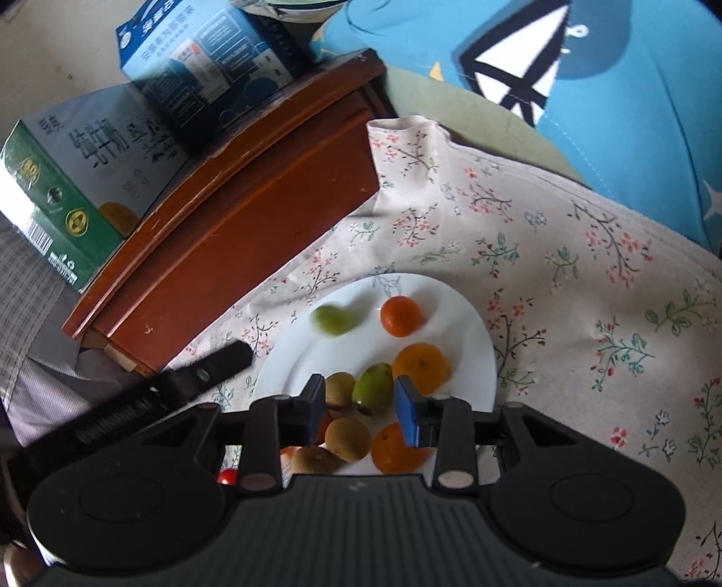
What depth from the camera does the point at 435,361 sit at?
0.693 feet

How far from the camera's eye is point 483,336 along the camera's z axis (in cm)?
20.8

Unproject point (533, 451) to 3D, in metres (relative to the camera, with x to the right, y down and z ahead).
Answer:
(0.039, 0.032, 0.061)

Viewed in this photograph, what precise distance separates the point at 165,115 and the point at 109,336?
380 mm

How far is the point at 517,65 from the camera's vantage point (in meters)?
0.12

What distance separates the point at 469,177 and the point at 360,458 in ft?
0.70

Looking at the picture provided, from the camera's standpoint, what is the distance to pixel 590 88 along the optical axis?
93 mm

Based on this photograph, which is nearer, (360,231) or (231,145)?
(231,145)

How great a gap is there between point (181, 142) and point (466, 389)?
588 mm

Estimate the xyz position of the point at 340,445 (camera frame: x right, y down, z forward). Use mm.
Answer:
(-10, 91, 202)

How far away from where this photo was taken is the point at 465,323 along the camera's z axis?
8.77 inches

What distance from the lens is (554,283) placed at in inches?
8.14

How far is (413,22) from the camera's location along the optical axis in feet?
0.54

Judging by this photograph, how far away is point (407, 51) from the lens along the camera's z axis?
0.20 metres

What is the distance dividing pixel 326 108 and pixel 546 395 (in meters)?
0.31

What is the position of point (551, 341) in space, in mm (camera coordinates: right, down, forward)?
(128, 25, 193)

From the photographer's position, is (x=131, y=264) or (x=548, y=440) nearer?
(x=548, y=440)

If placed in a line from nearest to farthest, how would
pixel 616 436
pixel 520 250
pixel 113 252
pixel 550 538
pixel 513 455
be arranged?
pixel 550 538
pixel 513 455
pixel 616 436
pixel 520 250
pixel 113 252

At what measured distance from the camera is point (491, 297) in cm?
23.9

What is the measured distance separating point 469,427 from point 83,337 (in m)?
0.72

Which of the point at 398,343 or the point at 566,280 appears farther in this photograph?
the point at 398,343

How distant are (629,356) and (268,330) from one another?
0.32m

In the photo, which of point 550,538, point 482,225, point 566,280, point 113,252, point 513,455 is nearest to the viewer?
point 550,538
